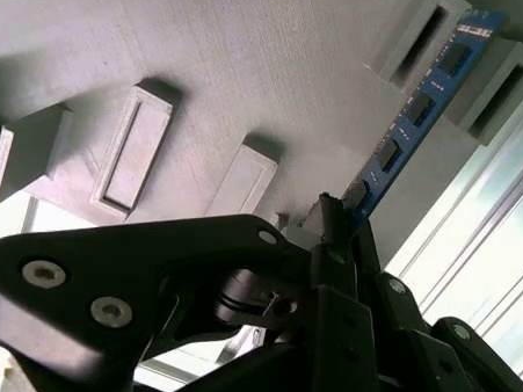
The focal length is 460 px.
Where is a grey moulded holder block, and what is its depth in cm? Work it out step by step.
Pixel: (132, 153)
Opposite edges: (108, 211), (159, 84)
Size in pixels = sqrt((159 - 108)^2 + (211 - 84)^2) = 137 px
Actual size: about 5.9 cm
Distance = focal length * actual size / size in pixels = 460 * 5.9 / 137 = 19.8 cm
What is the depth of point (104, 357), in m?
0.067
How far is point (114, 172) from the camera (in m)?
0.195
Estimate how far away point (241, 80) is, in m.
0.185
